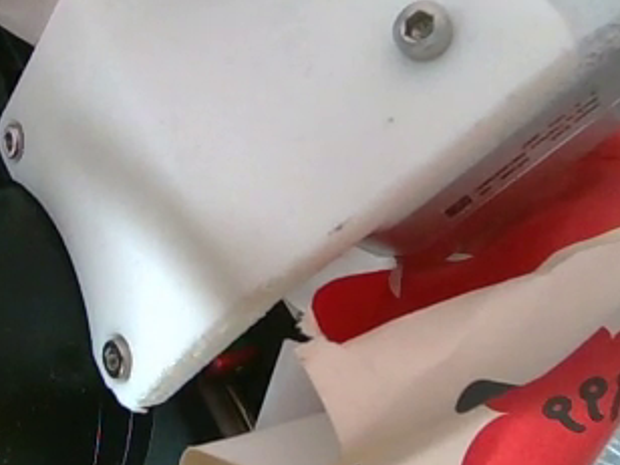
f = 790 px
How much farther the spot at pixel column 11, row 156 is than the spot at pixel column 560, row 35 from the camera: 4 cm.
Measured from the camera, the closer of the spot at pixel column 1, row 164 and the spot at pixel column 71, row 212 is the spot at pixel column 71, row 212.
From the spot at pixel column 1, row 164 to the spot at pixel column 71, row 212 it is 3 cm.
The estimated depth of the spot at pixel column 27, row 367 from the camera is 10 cm.
In camera coordinates, the spot at pixel column 453, row 443 has a depth of 12 cm.
The spot at pixel column 600, row 178 has a depth from the camera of 12 cm.
